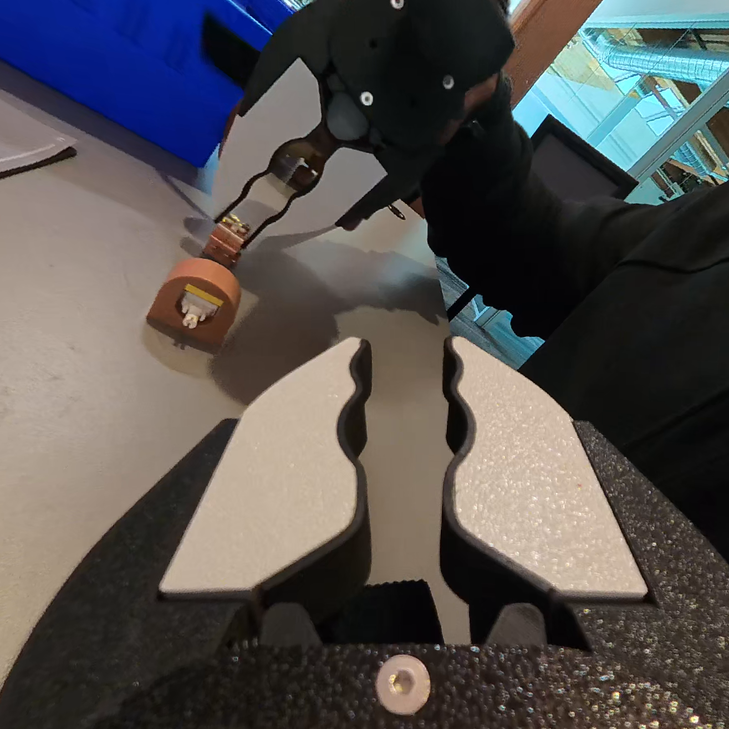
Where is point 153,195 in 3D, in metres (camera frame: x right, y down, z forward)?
(-0.119, -0.098, 0.279)

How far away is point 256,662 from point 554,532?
4.5 centimetres

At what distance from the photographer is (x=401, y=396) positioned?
11.70 inches

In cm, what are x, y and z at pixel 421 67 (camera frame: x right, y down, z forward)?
(3.1, -14.6, 22.3)

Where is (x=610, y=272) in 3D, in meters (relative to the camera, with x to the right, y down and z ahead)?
(0.214, -0.079, 0.366)

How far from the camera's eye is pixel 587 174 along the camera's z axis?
845 millimetres

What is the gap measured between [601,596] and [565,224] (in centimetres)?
40.8

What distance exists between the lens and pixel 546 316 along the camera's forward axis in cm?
42.3

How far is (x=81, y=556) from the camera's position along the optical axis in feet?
0.43

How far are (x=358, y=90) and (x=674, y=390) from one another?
25.5cm

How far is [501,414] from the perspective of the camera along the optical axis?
0.301ft

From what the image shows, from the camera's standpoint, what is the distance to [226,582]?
64 millimetres

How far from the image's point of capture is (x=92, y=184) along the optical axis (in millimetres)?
253

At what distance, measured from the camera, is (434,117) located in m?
0.23

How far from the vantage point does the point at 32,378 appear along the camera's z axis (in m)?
0.16

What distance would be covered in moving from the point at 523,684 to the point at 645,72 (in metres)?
5.75
